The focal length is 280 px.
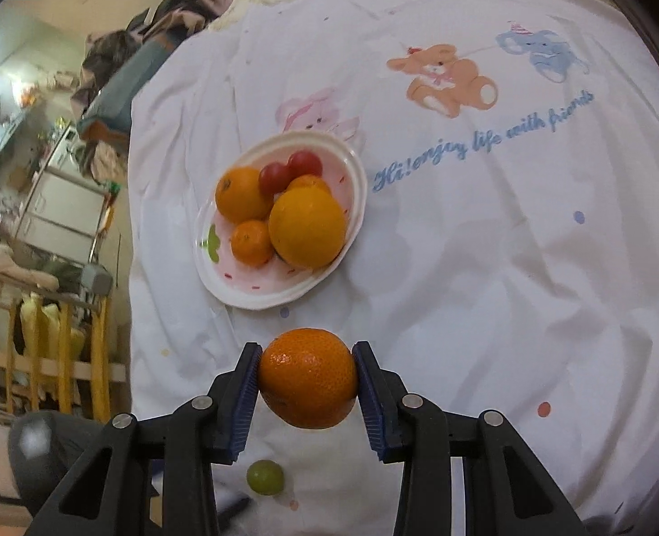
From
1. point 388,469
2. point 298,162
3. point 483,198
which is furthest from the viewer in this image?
point 298,162

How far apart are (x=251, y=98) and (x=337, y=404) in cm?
40.4

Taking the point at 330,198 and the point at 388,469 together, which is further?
the point at 330,198

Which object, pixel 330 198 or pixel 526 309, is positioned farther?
pixel 330 198

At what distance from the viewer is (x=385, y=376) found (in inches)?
3.62

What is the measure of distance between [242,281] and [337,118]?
0.669 feet

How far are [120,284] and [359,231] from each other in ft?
5.794

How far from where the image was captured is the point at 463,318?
173mm

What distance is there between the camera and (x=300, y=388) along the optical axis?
0.301 feet

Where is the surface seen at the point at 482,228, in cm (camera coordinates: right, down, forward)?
(11.5, -3.0, 18.5)

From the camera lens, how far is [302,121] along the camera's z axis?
11.84 inches

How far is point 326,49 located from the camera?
1.072ft

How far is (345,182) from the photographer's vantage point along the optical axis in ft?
0.817

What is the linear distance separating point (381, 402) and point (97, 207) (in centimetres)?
287.5

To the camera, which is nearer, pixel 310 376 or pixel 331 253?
pixel 310 376

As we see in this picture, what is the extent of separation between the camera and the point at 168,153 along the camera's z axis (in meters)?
0.388

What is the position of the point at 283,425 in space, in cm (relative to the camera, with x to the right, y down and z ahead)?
(-3.6, 13.1, 20.3)

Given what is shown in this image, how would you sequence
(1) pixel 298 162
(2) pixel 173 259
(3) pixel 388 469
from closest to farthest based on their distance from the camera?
(3) pixel 388 469
(1) pixel 298 162
(2) pixel 173 259

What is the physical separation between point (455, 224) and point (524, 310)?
80 millimetres

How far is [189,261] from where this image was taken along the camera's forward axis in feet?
0.986

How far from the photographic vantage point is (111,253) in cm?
159.7

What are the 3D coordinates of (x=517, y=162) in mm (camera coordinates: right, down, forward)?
(158, -88, 181)

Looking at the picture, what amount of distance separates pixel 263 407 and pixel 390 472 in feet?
0.405
